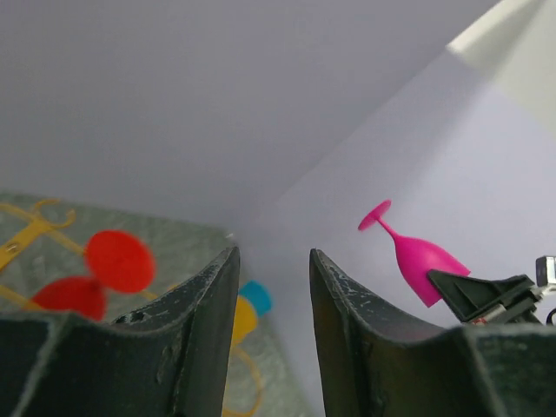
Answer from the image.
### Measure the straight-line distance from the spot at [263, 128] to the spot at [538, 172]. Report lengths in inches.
25.1 in

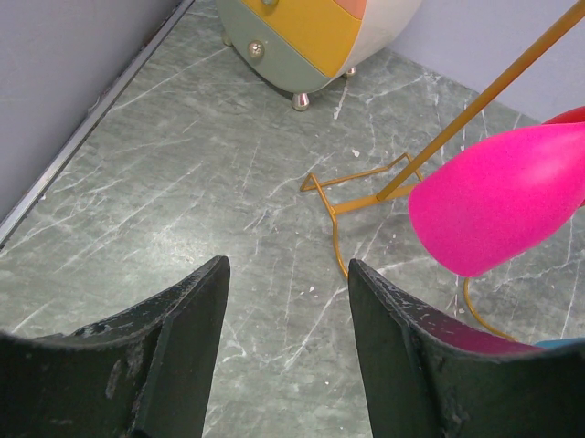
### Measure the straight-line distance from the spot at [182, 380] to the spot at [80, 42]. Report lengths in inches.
17.5 in

